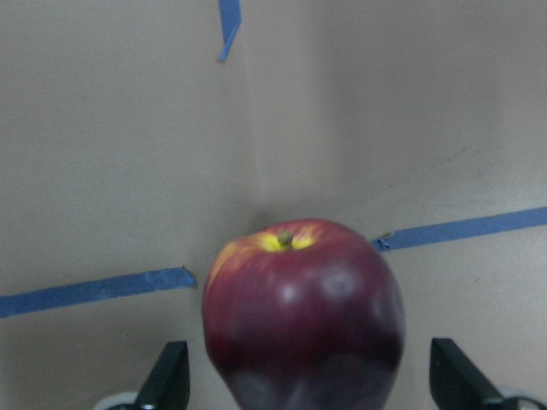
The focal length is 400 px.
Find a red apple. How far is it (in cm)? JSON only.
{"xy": [302, 307], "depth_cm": 15.4}
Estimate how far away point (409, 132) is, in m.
0.205
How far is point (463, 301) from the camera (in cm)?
21.5
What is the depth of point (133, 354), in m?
0.192
